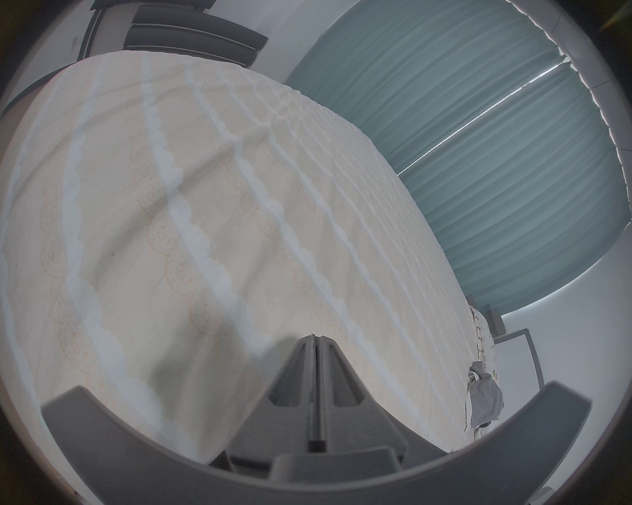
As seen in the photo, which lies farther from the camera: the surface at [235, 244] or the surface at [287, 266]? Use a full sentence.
Checking the surface at [235, 244] against the surface at [287, 266], the farther from the camera turns out to be the surface at [287, 266].
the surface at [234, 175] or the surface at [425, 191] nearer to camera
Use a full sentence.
Of the surface at [234, 175] and the surface at [425, 191], the lower depth value goes to the surface at [234, 175].
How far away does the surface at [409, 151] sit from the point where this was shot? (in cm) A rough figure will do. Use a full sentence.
As far as I can tell, the surface at [409, 151] is 117 cm from the camera.
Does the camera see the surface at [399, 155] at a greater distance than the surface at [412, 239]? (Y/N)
Y.
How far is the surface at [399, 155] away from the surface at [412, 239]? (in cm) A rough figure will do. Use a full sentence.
The vector from the surface at [399, 155] to the surface at [412, 239] has a length of 118 cm.
